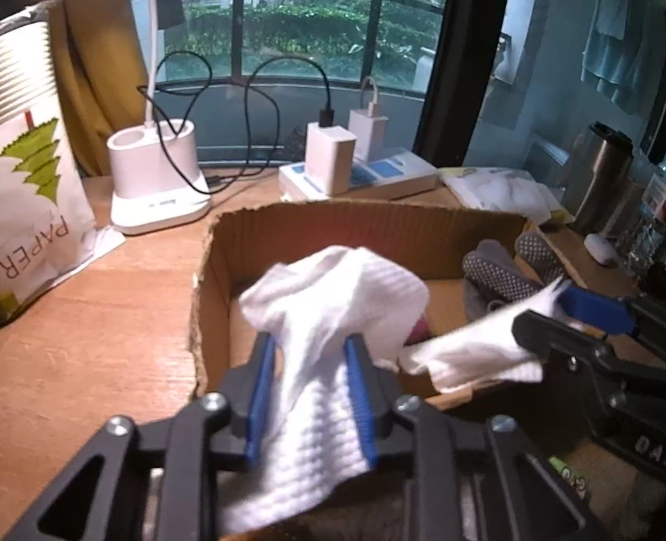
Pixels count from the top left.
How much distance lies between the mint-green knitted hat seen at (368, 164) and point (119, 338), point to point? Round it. not in view
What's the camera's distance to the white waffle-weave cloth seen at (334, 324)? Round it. about 5 in
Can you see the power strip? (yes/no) yes
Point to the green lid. not found
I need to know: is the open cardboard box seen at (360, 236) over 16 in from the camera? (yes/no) no
